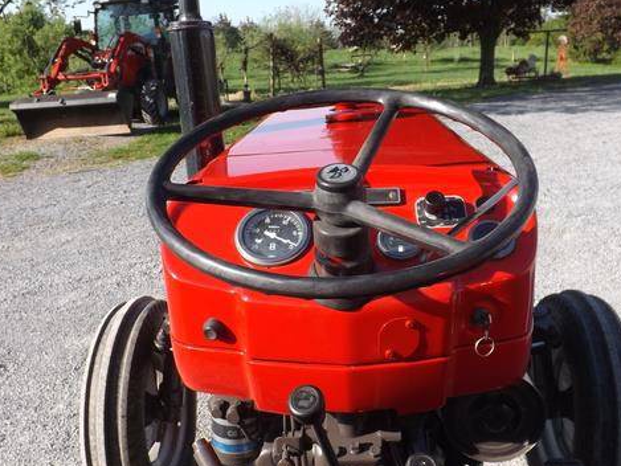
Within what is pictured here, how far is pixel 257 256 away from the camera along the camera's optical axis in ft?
4.72

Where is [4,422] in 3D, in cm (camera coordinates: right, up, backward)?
(-120, -74, -273)

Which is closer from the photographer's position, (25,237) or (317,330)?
(317,330)

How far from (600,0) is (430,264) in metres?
29.1

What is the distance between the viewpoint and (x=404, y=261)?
140 cm

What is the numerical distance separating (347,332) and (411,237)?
0.74 feet

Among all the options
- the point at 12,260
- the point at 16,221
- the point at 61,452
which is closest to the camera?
the point at 61,452

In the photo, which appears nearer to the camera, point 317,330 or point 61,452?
point 317,330

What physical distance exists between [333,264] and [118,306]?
1101 mm

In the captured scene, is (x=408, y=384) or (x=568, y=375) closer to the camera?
(x=408, y=384)

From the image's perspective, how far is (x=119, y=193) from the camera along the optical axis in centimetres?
632

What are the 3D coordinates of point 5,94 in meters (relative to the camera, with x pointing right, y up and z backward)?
(-9.75, 4.43, -22.34)

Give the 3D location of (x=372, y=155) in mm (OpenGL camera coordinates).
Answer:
(132, 165, -1479)

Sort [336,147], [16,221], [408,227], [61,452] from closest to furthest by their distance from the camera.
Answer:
[408,227], [336,147], [61,452], [16,221]

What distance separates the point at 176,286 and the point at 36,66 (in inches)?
909

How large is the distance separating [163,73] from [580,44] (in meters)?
22.6

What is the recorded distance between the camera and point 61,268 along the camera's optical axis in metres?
4.41

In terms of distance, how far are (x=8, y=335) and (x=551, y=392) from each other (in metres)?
2.68

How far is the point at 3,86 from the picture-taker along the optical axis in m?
22.5

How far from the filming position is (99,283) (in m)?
4.07

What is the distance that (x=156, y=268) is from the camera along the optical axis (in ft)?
13.9

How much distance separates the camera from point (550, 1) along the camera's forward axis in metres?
15.6

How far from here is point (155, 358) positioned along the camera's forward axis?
2.08m
